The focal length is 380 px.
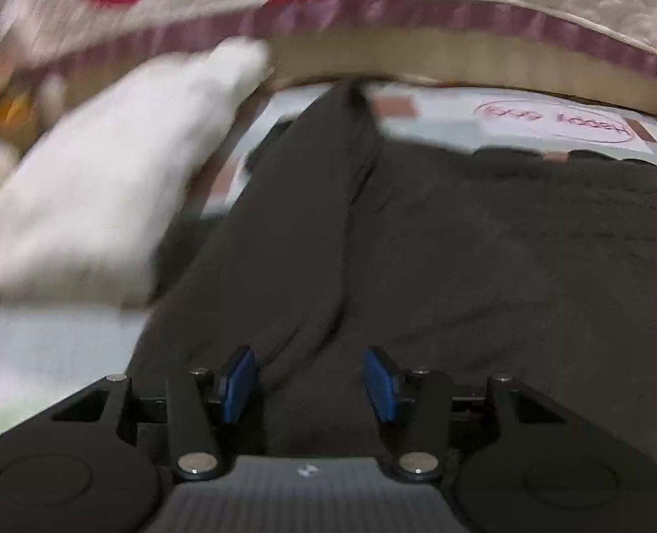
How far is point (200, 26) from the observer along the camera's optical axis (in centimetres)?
41.8

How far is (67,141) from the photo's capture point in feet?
0.97

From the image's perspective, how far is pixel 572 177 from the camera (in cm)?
32.8

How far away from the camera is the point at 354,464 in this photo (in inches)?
2.47

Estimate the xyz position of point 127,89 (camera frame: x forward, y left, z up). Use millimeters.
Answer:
(369, 237, 213)

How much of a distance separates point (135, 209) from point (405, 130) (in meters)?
0.32

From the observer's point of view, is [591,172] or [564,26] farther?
[564,26]

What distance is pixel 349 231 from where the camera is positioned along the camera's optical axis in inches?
10.87

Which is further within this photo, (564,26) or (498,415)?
(564,26)

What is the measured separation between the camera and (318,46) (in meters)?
0.46

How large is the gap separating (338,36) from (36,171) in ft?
1.34

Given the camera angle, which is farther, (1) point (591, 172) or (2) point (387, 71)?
(2) point (387, 71)

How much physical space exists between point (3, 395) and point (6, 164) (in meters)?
0.30

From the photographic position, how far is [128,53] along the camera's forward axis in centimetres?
44.6

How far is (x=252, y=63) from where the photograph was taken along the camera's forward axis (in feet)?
1.42

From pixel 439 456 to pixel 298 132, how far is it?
0.29 meters

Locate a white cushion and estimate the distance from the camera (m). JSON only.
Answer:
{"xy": [100, 197], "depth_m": 0.251}

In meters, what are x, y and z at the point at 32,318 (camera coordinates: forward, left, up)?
(0.267, 0.271, -0.048)

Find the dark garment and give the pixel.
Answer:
(528, 268)
